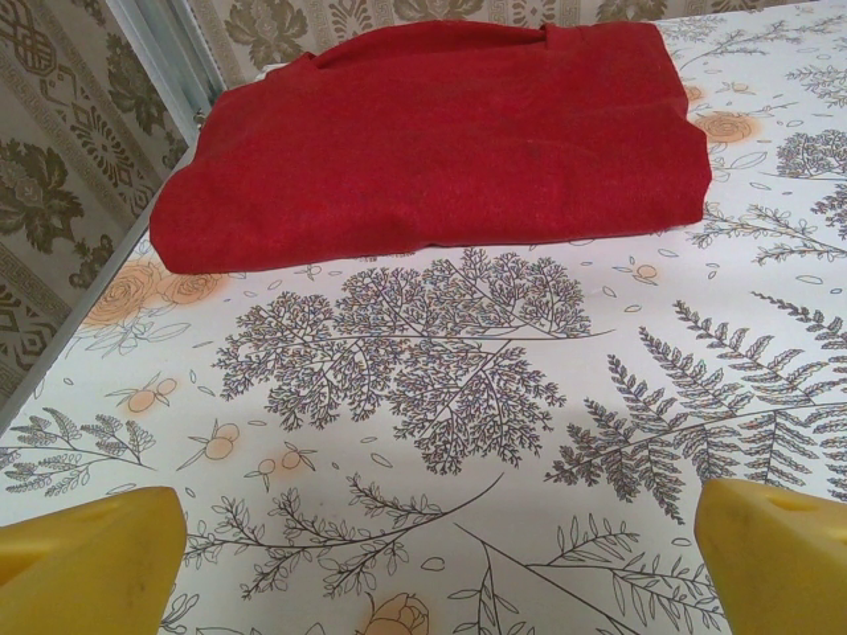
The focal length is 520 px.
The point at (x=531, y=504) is 0 inches above the table.
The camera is 6 inches above the table.
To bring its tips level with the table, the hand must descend 3 inches.
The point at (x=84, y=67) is 2 inches above the table.
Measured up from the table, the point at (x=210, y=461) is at 0 inches.
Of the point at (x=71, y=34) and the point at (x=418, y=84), the point at (x=71, y=34) is higher.
